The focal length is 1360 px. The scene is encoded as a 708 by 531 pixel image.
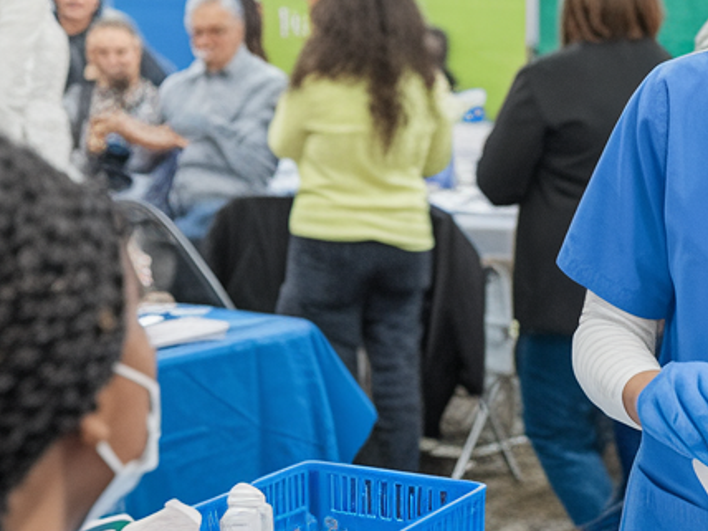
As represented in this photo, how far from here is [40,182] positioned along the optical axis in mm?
826

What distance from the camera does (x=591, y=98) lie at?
3465mm

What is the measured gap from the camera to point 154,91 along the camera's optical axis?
18.0 feet

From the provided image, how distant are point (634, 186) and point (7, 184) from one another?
103 centimetres

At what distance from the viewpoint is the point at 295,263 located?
403cm

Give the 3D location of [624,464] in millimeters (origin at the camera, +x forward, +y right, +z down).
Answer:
(3104, 630, 463)

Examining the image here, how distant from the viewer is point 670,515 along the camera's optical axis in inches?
63.6

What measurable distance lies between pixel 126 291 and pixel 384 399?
326cm

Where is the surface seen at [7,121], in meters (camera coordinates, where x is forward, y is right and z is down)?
(4.35, -1.04, -0.44)

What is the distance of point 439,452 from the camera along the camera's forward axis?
195 inches

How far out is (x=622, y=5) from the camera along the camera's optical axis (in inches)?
137

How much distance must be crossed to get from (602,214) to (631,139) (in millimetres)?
100

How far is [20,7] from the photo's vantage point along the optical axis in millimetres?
4287

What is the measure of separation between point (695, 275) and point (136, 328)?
858 millimetres

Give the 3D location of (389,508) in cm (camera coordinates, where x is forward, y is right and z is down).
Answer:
(173, 5, 31)

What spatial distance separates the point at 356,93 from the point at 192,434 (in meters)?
1.22

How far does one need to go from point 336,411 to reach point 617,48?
1.19m

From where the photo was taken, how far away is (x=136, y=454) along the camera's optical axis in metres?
0.96
